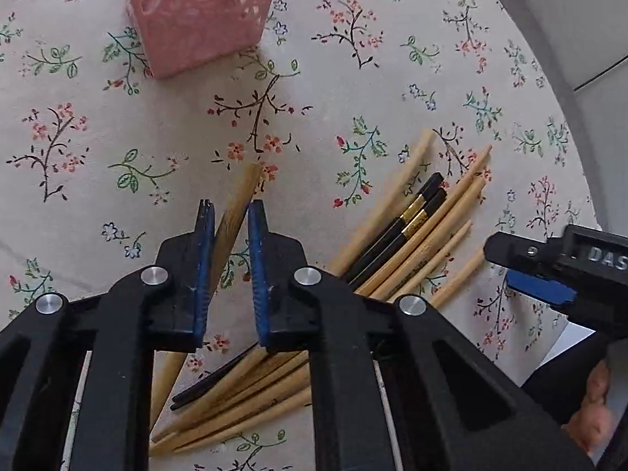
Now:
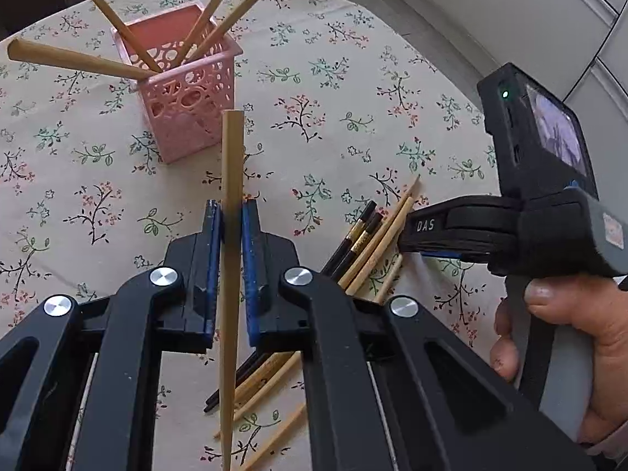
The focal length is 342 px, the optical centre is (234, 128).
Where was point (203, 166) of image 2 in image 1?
[211, 87]
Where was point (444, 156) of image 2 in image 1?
[510, 119]
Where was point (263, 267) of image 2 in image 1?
on the gripper
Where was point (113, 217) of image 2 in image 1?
[74, 160]
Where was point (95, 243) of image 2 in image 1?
[48, 200]
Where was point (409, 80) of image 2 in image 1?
[476, 12]
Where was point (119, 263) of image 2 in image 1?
[81, 232]
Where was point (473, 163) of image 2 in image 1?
[535, 135]
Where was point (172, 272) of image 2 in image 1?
on the gripper
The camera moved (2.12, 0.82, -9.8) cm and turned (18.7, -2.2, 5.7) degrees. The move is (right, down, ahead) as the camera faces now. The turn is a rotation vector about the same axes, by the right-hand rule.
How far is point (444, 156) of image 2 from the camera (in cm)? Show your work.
Same point in image 1: (510, 119)
Lens distortion: too large to triangulate
Depth: about 29.0 cm
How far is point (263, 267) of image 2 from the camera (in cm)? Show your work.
Same point in image 1: it moves with the camera, so can't triangulate
Depth: about 8.2 cm
